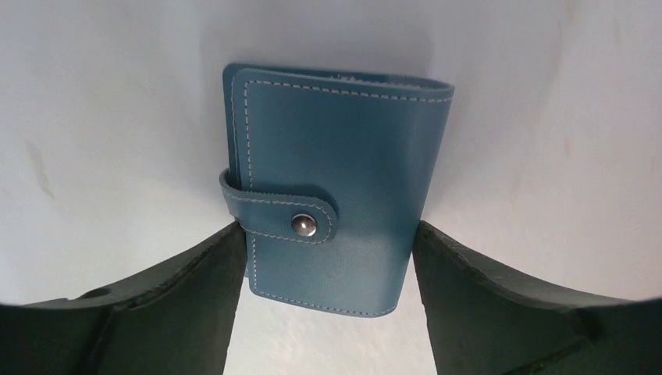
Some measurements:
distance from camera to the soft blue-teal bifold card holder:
11.1 centimetres
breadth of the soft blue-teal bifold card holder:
7.8 centimetres
